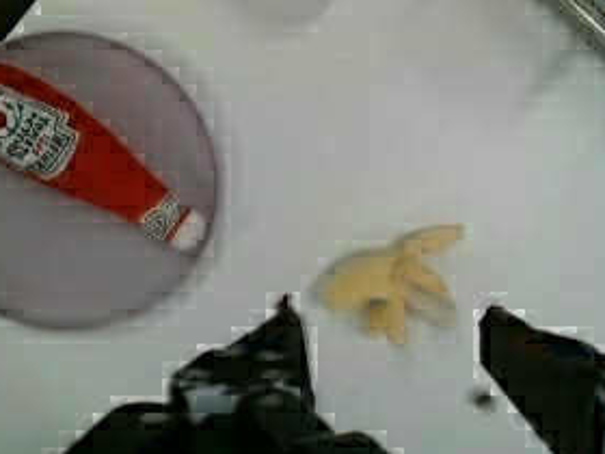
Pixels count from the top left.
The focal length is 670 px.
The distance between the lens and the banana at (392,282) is 0.563 m.
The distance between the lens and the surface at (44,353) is 0.544 m.
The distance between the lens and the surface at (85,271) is 0.541 m.
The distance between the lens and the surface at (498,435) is 0.578 m.
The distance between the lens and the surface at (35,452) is 0.548 m.
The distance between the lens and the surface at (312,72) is 0.550 m.
